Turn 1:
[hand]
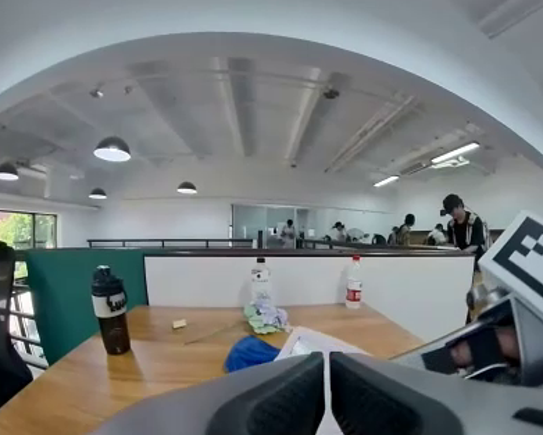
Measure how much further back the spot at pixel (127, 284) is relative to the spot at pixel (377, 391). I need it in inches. 30.0 in
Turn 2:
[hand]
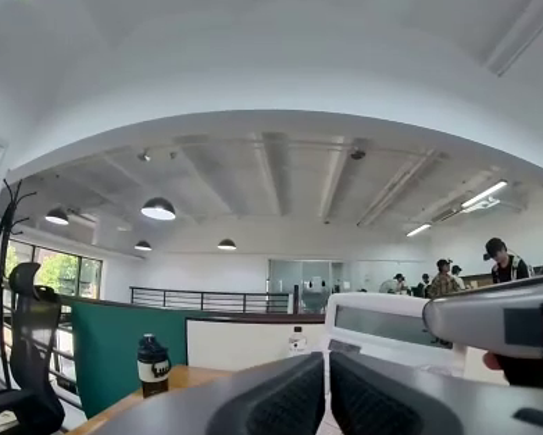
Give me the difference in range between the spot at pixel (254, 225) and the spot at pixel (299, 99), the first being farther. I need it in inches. 188.2 in
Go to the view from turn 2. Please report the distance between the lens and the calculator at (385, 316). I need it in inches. 4.7 in
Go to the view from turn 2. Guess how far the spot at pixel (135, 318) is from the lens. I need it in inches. 34.0 in
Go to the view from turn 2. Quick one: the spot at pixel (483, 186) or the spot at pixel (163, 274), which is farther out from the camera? the spot at pixel (163, 274)
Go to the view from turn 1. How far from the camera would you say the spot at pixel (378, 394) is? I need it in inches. 2.0 in
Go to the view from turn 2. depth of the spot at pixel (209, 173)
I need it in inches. 172.8 in
